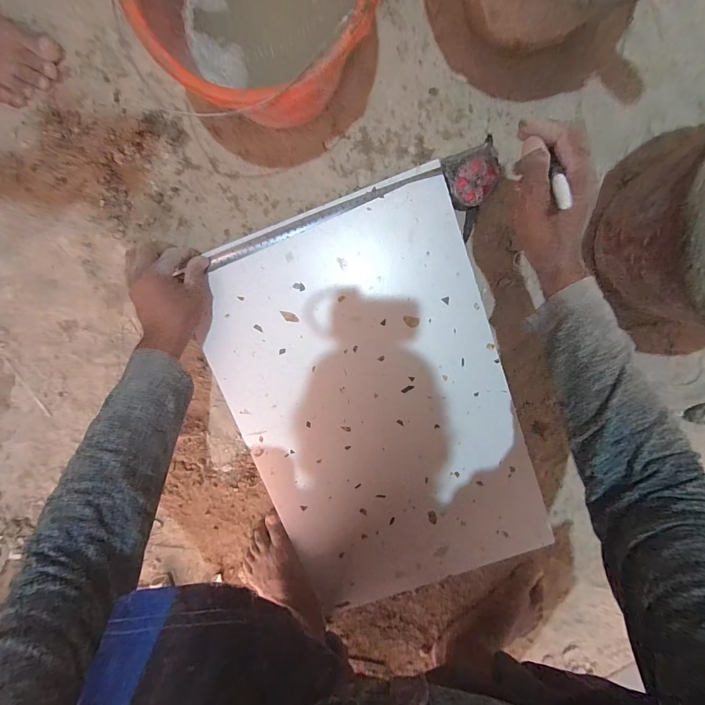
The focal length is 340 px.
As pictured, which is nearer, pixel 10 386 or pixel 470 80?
pixel 470 80

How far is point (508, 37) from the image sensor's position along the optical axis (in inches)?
16.26

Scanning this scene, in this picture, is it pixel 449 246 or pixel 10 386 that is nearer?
pixel 449 246

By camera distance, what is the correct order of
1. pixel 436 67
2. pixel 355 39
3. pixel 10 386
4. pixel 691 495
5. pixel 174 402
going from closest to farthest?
pixel 691 495 → pixel 355 39 → pixel 174 402 → pixel 436 67 → pixel 10 386

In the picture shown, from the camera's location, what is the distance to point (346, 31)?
304 millimetres

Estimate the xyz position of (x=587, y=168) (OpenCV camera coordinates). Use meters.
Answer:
(0.204, -0.161, 0.295)

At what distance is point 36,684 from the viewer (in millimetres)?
202

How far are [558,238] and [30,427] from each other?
30.32 inches

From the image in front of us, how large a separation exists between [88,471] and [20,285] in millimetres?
346

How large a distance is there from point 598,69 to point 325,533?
761mm

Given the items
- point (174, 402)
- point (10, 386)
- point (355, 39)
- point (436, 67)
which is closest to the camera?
point (355, 39)

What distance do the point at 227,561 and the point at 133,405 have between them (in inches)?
14.36

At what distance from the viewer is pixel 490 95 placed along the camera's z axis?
0.467 meters

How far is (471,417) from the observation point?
19.93 inches

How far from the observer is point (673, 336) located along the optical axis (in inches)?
19.55

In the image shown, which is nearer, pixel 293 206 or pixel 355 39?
pixel 355 39

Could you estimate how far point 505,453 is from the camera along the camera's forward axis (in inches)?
20.26

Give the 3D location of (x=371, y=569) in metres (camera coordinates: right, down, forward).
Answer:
(0.031, 0.356, 0.554)

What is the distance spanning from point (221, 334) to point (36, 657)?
345 mm

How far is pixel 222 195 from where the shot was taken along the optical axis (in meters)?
0.475

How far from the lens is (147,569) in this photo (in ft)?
1.874

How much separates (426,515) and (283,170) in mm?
556

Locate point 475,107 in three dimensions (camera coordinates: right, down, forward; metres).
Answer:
(0.168, -0.336, 0.465)
